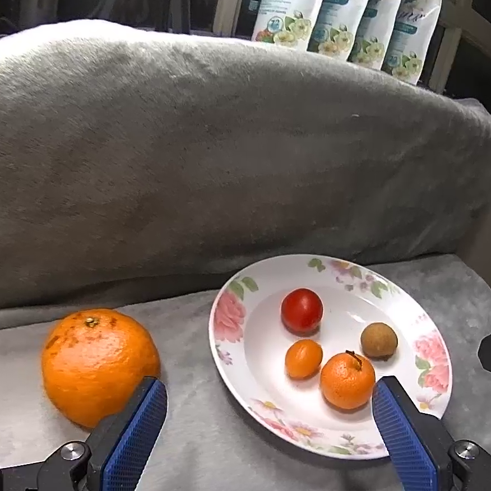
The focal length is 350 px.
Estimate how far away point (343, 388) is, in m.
0.204
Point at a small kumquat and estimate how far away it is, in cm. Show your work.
Position in the image: (303, 359)
Edge pixels: (303, 339), (303, 380)
Apparent size = 380 - 339 = 41 px
Physical size ≈ 2.8 cm
Depth = focal length · physical size / apparent size = 350 · 2.8 / 41 = 23.9 cm
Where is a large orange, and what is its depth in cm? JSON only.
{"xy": [100, 366], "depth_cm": 15.6}
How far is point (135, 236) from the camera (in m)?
0.215
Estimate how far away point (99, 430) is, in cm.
8.3
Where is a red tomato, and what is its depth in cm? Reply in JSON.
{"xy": [302, 310], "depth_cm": 25.1}
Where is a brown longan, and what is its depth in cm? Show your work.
Position in the image: (379, 341)
Edge pixels: (378, 322), (378, 360)
Apparent size = 360 - 322 = 38 px
Physical size ≈ 2.9 cm
Depth = focal length · physical size / apparent size = 350 · 2.9 / 38 = 26.7 cm
